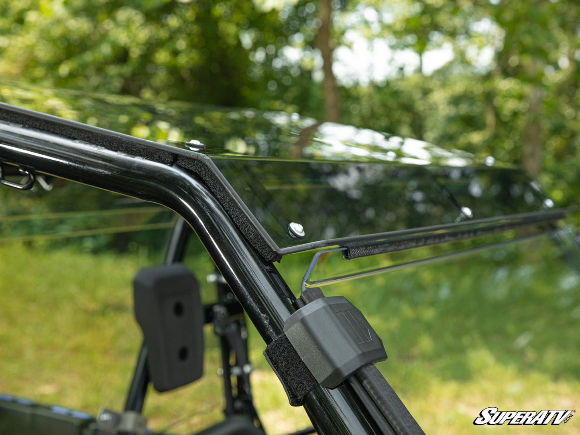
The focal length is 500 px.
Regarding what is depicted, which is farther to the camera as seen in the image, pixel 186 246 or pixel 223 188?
pixel 186 246

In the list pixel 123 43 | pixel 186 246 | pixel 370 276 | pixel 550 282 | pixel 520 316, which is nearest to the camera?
pixel 370 276

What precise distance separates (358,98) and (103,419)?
32.6ft

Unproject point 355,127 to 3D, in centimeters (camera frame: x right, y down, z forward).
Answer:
(27, -37, 205)

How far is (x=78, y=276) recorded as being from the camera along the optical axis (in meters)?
6.79

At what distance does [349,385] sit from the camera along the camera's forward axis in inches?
25.8

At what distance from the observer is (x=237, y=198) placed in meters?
0.74

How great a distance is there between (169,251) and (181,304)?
0.89 feet

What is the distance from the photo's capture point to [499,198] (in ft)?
4.64

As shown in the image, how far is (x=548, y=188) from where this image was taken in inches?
405

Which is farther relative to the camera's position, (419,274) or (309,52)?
(309,52)

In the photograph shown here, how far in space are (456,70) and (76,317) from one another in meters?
11.5

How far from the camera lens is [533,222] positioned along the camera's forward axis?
4.75 feet

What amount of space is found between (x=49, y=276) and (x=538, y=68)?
23.6 feet

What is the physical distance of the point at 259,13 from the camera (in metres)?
7.95

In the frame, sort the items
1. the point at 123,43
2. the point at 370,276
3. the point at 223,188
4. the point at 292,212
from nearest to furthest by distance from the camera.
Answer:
the point at 223,188 → the point at 292,212 → the point at 370,276 → the point at 123,43

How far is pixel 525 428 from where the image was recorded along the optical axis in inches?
44.4

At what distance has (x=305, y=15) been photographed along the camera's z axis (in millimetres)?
8461

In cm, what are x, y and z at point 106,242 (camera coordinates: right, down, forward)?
(-270, 37, 736)

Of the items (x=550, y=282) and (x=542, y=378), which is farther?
(x=542, y=378)

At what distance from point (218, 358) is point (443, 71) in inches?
497

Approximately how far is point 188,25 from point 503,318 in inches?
260

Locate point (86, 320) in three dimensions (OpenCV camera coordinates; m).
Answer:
(-2.33, 1.17, 5.72)
